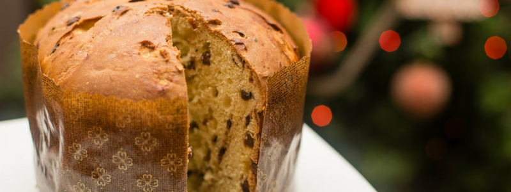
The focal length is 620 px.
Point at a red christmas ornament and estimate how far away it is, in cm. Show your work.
Location: (421, 89)
Opposite edges: (391, 86), (449, 93)
Size in the image = √((449 - 391)² + (93 - 86)²) = 58 px
Actual size ≈ 6.5 cm
Distance = focal length · actual size / size in the image = 620 · 6.5 / 58 = 69.5 cm
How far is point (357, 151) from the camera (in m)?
0.88
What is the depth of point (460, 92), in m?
0.76
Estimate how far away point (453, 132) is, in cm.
80.4
